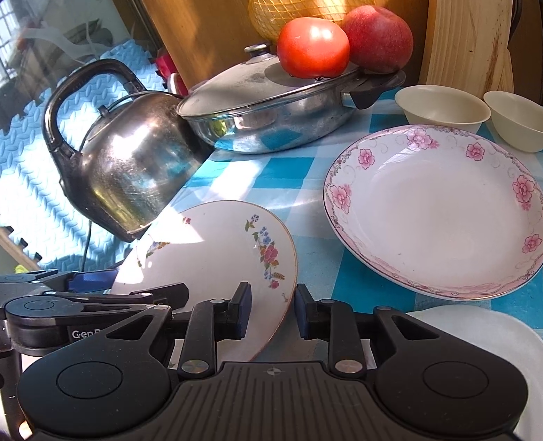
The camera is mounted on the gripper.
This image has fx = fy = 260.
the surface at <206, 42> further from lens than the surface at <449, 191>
Yes
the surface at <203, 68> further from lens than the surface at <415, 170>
Yes
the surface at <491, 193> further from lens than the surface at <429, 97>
No
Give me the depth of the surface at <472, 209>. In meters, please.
0.161
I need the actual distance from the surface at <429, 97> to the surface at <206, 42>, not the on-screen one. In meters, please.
0.434
